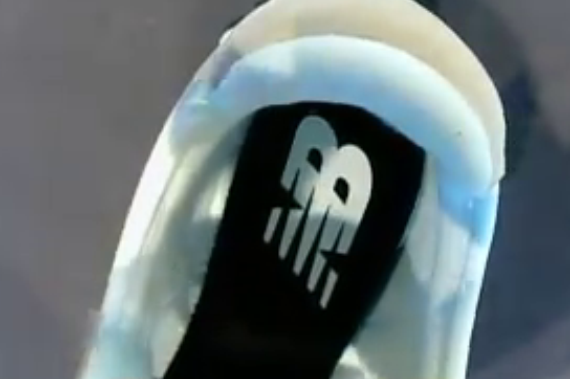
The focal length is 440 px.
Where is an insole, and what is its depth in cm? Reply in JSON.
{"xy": [325, 183], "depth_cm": 13.1}
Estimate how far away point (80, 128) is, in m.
0.18
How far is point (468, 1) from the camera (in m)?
0.15
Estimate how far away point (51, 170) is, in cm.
18.3
